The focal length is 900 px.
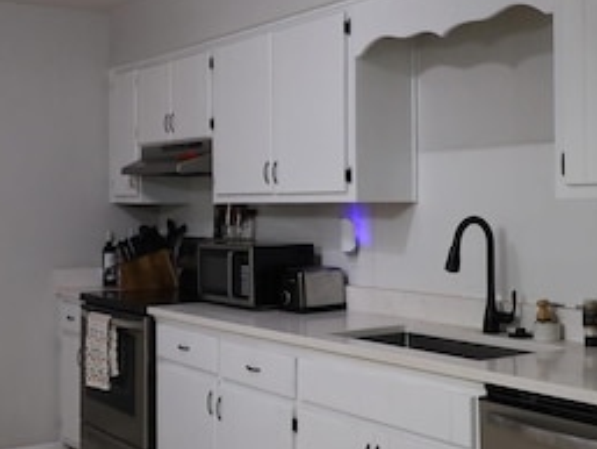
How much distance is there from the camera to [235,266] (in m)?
3.97

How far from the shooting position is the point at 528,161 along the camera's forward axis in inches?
125

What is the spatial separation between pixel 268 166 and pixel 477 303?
1.10 m

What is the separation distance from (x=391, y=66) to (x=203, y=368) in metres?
1.44

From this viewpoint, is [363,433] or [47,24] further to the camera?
[47,24]

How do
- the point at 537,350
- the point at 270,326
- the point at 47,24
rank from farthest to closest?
the point at 47,24
the point at 270,326
the point at 537,350

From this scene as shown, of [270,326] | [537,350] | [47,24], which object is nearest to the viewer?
[537,350]

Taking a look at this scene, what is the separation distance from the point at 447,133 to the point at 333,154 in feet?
1.45

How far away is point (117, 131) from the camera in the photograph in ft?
16.9

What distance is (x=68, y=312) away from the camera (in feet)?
16.1

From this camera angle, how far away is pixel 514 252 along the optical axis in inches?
126

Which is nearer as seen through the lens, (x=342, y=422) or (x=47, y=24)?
(x=342, y=422)

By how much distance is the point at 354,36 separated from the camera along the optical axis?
135 inches

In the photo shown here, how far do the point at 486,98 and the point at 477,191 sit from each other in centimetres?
34

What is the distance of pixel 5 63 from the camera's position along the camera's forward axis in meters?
4.92

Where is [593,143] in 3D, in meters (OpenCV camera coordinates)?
(0.83, -0.23, 2.58)

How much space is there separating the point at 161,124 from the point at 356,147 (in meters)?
1.55

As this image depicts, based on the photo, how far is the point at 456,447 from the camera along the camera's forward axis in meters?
2.58

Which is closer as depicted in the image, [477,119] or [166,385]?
[477,119]

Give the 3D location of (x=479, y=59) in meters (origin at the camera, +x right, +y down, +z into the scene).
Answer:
(0.66, -0.60, 3.32)

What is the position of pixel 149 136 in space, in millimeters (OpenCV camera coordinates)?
(-793, -471, 4797)

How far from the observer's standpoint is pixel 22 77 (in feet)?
16.3

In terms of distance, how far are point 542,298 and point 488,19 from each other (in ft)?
3.23
